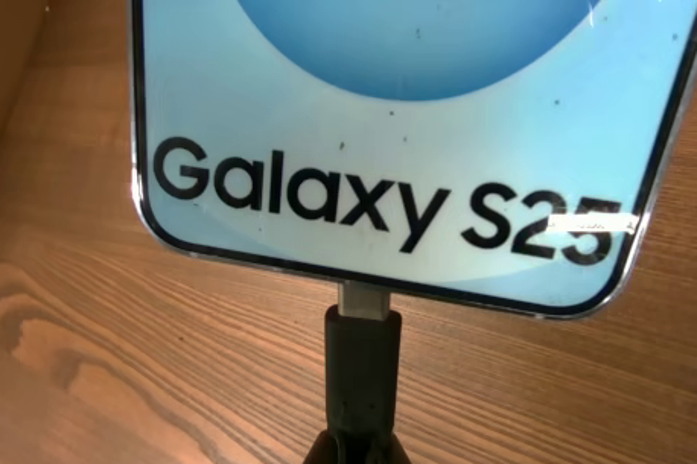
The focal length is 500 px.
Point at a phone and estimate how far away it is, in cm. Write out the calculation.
Location: (402, 145)
Edges: (134, 158), (665, 158)
Size in the image = 665 - 134 = 531 px
True size: about 7.4 cm
Distance = focal length * true size / size in the image = 500 * 7.4 / 531 = 7.0 cm
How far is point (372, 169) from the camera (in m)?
0.070
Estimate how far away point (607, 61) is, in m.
0.062
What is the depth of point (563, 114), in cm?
6.4
